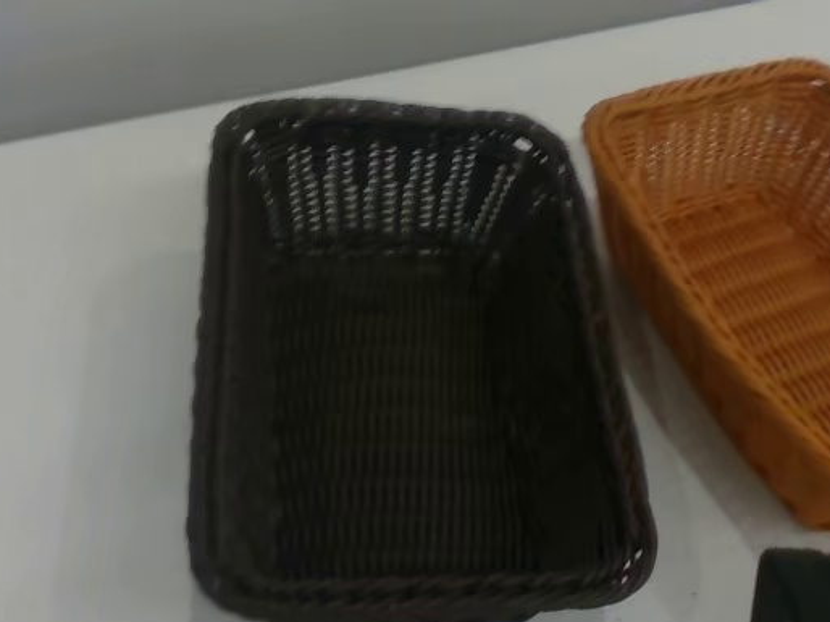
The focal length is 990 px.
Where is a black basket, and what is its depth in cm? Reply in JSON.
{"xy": [409, 364], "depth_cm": 58.0}
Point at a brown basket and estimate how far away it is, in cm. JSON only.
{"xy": [788, 277], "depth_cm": 65.7}
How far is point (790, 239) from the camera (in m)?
0.678
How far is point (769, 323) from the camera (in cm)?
63.1
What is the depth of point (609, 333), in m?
0.500
